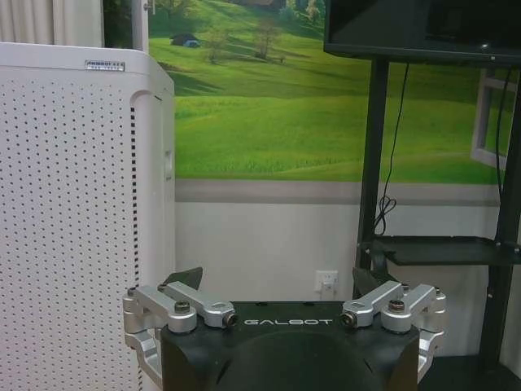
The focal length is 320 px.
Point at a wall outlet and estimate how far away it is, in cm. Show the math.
Pixel: (322, 276)
Edge pixels: (315, 281), (337, 281)
Size in pixels = 337 - 315 = 22 px
True size ≈ 8.4 cm
Distance = focal length * true size / size in pixels = 320 * 8.4 / 22 = 122.2 cm
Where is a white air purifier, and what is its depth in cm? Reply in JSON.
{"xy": [87, 120], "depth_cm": 59.3}
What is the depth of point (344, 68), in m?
1.115
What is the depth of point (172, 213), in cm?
87.4
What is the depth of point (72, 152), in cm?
60.0
